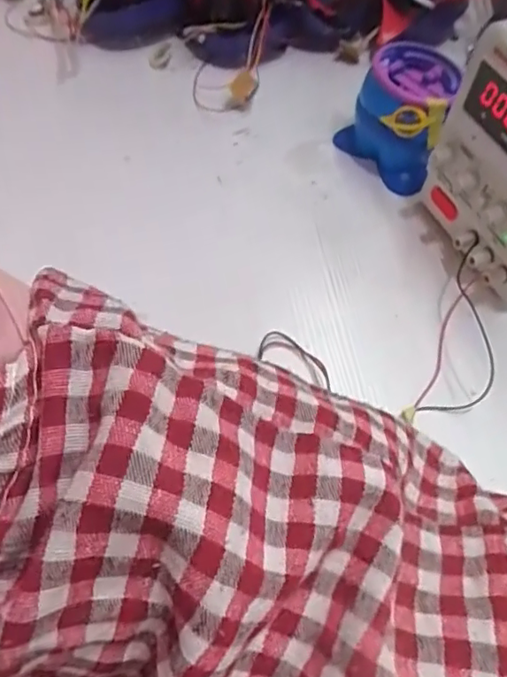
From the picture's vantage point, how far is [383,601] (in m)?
0.121

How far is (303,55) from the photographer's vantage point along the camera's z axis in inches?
23.32

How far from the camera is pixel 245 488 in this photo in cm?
11.8

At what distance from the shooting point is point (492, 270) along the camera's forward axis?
1.421 feet

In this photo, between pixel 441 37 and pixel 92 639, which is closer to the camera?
pixel 92 639

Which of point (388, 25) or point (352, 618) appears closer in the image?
point (352, 618)

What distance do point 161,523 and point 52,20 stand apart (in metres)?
0.618

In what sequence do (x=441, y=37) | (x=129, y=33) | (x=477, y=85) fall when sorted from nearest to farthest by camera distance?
(x=477, y=85) → (x=129, y=33) → (x=441, y=37)

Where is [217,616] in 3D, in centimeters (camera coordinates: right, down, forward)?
(-0.7, 5.3, 10.8)

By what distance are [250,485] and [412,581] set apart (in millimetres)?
51

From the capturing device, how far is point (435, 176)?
45.6 cm

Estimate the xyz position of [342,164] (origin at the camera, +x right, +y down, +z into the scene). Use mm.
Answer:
(80, -154, 516)

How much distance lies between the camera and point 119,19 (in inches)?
21.52

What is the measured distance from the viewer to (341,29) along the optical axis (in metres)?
0.602

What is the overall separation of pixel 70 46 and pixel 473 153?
390mm

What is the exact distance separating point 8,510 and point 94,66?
0.564 m

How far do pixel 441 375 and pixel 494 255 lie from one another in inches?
4.40

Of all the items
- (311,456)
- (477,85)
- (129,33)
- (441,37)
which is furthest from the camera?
(441,37)

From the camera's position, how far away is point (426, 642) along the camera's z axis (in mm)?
126

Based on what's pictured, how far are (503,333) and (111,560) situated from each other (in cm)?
38.4

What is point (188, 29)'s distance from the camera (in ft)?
1.817

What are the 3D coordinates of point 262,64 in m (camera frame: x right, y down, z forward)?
(0.009, -0.268, 0.573)
